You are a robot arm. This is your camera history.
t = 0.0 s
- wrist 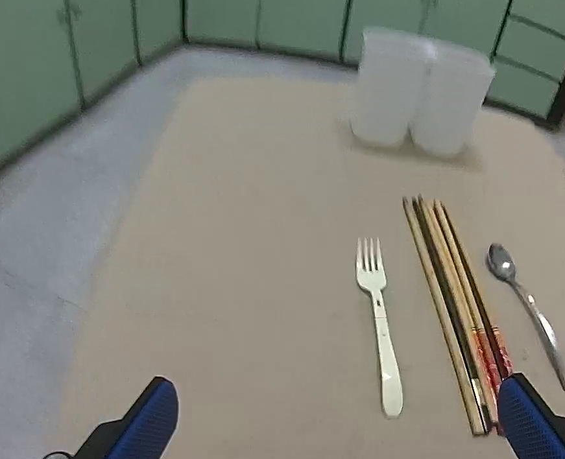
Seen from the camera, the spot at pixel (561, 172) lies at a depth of 46cm.
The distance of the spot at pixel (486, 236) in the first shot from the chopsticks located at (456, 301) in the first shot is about 10cm.
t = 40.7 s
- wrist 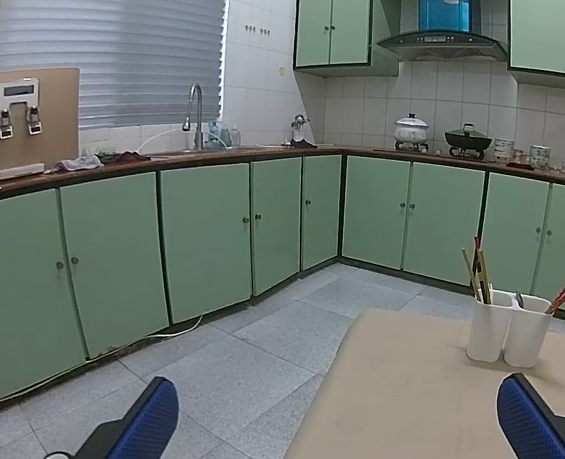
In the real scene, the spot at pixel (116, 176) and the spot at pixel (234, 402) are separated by 91cm, point to point.
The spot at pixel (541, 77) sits 178cm from the camera.
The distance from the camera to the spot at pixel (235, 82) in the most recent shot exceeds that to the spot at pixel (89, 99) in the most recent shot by 67cm.
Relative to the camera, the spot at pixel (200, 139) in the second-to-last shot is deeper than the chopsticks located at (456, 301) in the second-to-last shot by 15cm.
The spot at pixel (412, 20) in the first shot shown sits 160cm from the camera.
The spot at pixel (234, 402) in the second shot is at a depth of 127cm.
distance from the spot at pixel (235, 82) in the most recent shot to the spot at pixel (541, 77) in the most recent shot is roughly 184cm
